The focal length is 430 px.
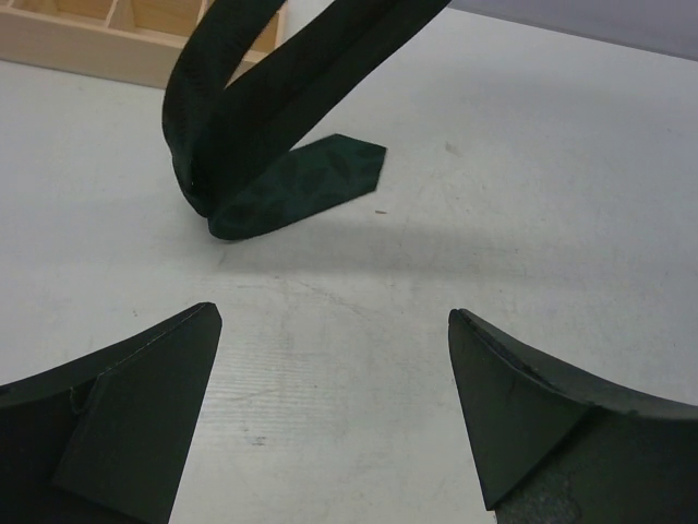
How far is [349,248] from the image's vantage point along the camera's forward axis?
39.4 centimetres

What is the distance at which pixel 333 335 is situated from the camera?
0.357m

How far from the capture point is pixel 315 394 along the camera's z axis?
333mm

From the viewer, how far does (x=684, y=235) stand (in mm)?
502

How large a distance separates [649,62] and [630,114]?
145 mm

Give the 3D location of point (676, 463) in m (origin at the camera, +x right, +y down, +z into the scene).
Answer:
(0.039, 0.023, 0.050)

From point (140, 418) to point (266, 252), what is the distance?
11.17 inches

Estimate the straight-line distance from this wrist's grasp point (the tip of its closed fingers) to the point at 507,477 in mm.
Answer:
74

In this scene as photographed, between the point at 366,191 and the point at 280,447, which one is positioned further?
the point at 366,191

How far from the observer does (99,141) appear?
1.256 feet

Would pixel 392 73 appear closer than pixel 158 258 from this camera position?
No

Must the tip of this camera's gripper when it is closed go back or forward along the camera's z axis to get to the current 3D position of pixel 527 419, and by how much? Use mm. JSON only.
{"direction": "back", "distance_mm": 65}

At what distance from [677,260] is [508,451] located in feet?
1.701

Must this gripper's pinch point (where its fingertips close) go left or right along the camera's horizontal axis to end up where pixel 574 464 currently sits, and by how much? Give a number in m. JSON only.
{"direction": "right", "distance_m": 0.041}

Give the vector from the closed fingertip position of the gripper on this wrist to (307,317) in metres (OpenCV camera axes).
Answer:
(-0.028, 0.025, 0.208)

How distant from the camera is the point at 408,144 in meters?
0.465

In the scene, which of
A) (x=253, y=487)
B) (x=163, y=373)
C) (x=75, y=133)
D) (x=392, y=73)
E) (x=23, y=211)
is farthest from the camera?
(x=392, y=73)

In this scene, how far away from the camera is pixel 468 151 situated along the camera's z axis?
1.579 feet

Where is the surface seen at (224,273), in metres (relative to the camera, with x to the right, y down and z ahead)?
(-0.102, 0.005, 0.357)

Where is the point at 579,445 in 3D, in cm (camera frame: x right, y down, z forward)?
(3.6, 2.8, 6.6)

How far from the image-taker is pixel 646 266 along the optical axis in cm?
46.7

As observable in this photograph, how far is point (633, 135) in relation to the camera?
0.562m

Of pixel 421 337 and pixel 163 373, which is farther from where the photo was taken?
pixel 421 337

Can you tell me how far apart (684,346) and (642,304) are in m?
0.056

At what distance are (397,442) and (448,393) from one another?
6.1 cm

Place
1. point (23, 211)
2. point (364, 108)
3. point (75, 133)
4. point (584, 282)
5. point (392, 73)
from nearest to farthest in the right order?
1. point (23, 211)
2. point (75, 133)
3. point (584, 282)
4. point (364, 108)
5. point (392, 73)

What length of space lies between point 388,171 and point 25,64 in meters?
0.360
